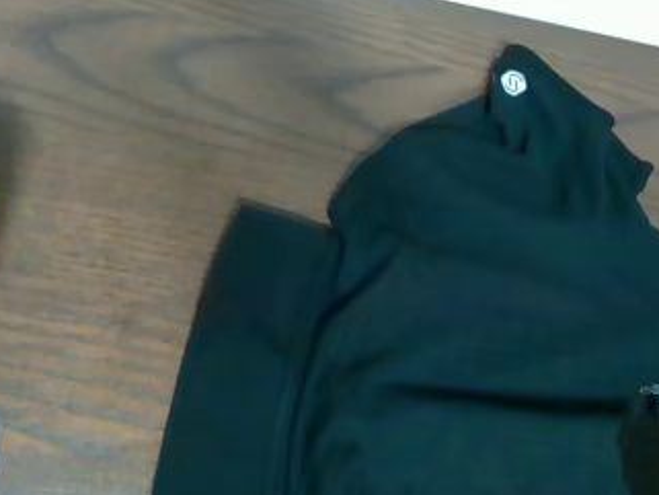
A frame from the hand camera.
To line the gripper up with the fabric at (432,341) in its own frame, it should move 76 millimetres to the right and 204 millimetres down.
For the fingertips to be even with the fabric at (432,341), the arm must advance 269 millimetres.
